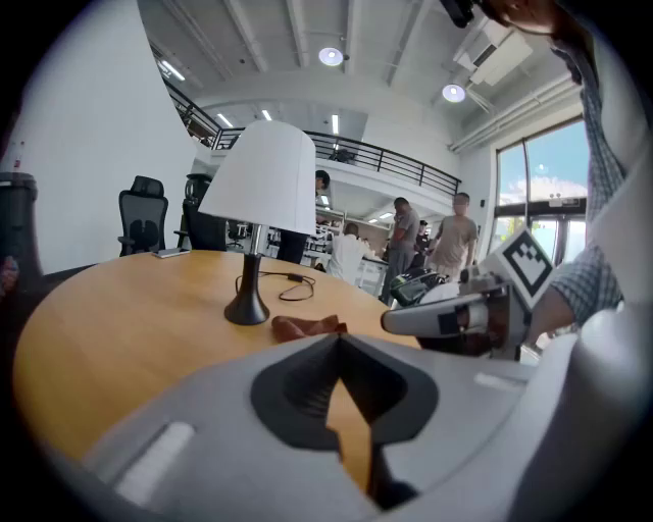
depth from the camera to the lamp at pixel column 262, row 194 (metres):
0.2
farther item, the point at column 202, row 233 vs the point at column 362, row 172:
point at column 362, row 172
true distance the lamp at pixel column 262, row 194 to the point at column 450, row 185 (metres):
5.0
